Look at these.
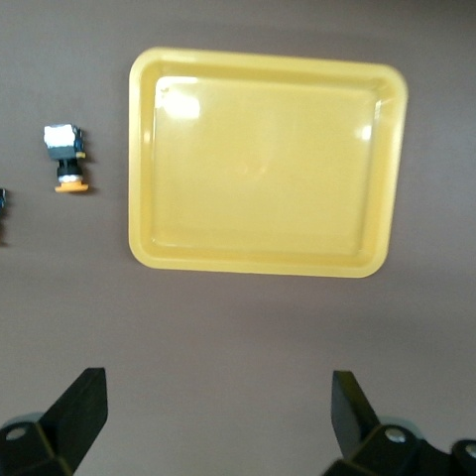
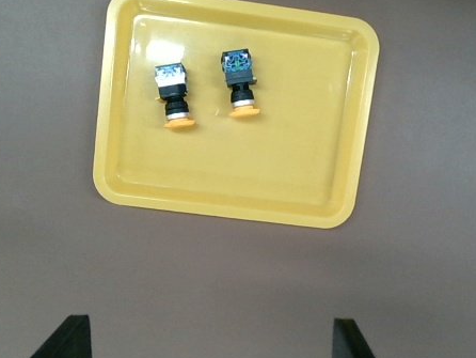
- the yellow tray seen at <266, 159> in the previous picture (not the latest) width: 0.339 metres
